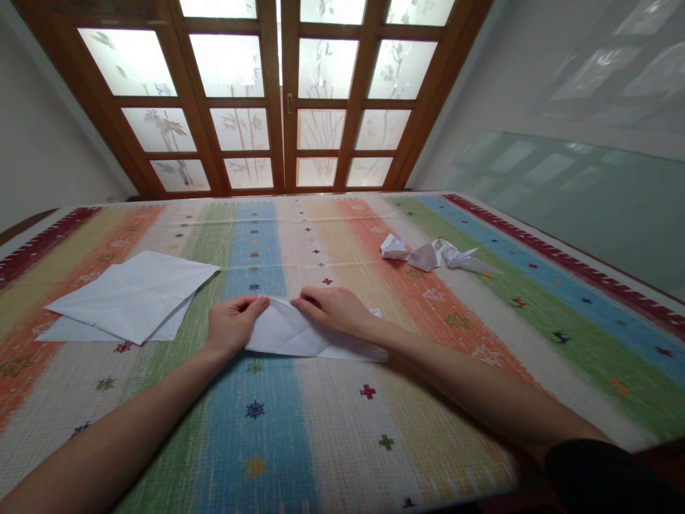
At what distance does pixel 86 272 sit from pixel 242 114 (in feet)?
6.102

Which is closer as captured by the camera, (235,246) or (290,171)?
(235,246)

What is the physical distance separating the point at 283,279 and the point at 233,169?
6.476 ft

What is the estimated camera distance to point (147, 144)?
1.437 meters

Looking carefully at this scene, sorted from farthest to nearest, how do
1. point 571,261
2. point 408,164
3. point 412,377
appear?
point 408,164 → point 571,261 → point 412,377

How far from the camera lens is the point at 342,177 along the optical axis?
2215 millimetres

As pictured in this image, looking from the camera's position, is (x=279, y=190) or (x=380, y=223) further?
(x=279, y=190)

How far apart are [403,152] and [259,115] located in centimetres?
127.7

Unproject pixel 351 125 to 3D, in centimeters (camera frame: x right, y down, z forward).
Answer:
(5.4, -138.2, 182.5)

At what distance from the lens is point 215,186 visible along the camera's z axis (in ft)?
6.359

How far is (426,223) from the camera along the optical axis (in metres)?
0.730

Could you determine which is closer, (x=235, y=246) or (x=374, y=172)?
(x=235, y=246)

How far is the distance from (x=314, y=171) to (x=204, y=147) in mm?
975

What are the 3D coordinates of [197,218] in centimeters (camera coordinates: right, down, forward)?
(-42.5, -15.3, 58.6)

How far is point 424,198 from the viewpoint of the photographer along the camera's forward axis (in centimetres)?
88.7

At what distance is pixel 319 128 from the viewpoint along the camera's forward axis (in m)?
1.782

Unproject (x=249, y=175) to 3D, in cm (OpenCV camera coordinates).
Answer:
(-86.4, -100.8, 194.9)

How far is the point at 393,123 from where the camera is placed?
6.255ft

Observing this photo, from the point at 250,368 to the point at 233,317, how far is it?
0.109m

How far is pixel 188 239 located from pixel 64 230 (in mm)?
365

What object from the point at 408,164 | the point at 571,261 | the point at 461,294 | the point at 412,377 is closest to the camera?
the point at 412,377

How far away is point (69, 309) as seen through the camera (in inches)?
11.75

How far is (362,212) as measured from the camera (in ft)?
2.401
